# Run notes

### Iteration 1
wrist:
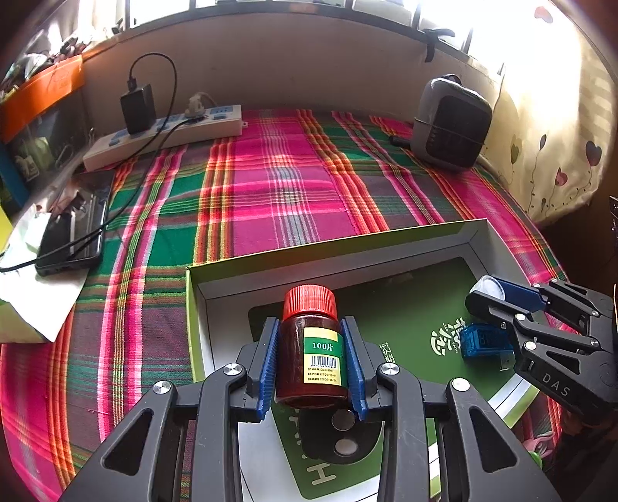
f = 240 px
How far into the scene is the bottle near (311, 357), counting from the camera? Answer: 8.9 cm
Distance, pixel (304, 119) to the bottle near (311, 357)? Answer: 36.3 cm

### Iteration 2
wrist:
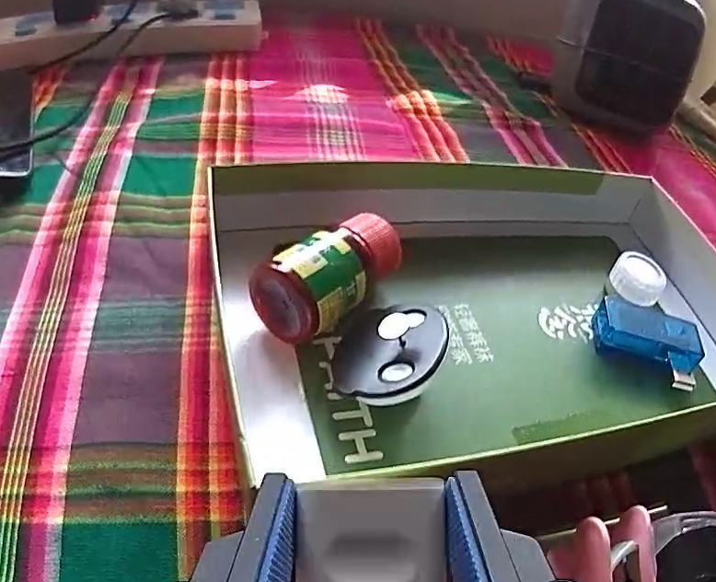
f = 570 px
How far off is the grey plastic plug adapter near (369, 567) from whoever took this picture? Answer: 10.7 cm

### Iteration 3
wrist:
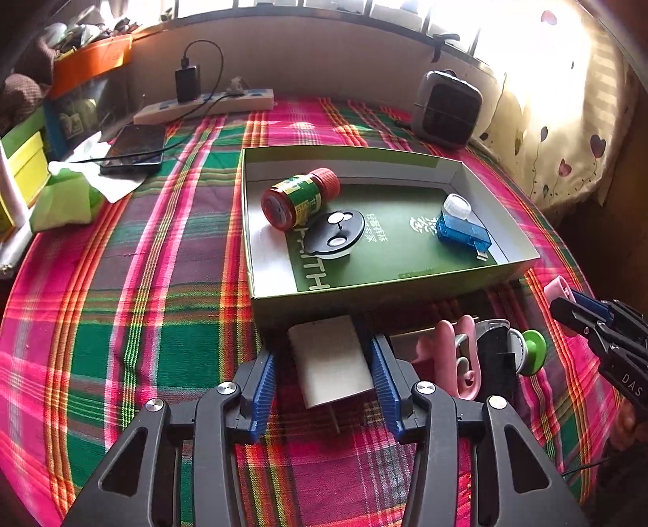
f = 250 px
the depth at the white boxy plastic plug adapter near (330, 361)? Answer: 10.7 cm

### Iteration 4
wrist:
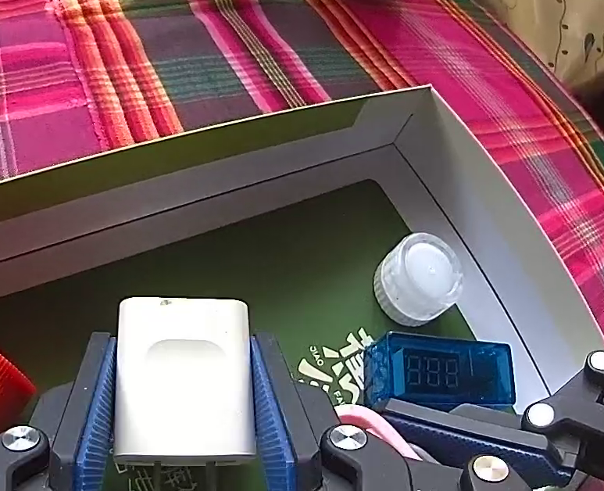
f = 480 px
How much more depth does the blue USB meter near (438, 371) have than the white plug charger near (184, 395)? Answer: 3.7 cm
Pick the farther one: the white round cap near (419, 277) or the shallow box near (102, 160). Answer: The white round cap
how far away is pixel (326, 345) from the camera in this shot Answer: 14.8 cm
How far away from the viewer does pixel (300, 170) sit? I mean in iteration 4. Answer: 17.3 cm
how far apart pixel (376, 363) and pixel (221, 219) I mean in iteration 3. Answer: 14.9 cm
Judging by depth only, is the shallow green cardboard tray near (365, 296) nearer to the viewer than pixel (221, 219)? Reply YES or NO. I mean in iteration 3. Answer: YES
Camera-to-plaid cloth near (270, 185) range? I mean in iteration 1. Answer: 21.0 cm
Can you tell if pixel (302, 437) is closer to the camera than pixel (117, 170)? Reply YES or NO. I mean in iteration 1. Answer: YES
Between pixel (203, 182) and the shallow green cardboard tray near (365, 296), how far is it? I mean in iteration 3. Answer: 17.9 cm
